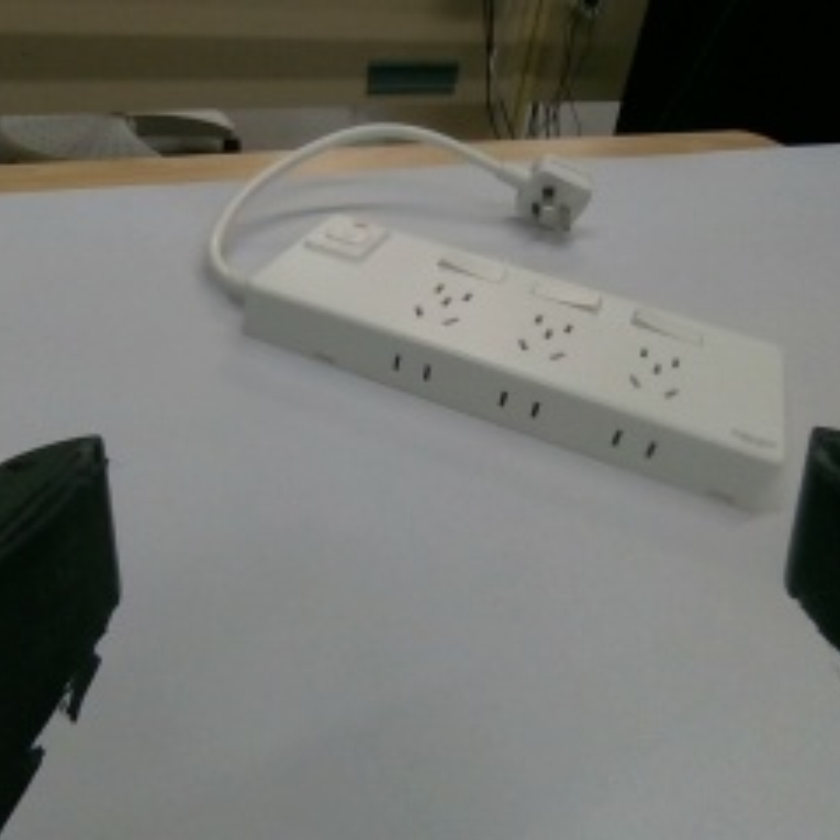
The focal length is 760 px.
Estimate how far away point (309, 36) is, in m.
1.46
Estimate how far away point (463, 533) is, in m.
0.25
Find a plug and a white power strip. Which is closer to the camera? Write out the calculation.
Plug: at (554, 194), depth ≈ 42.5 cm
White power strip: at (631, 383), depth ≈ 28.6 cm
Compare the depths: 28.6 < 42.5
Answer: white power strip
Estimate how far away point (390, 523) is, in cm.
24.8
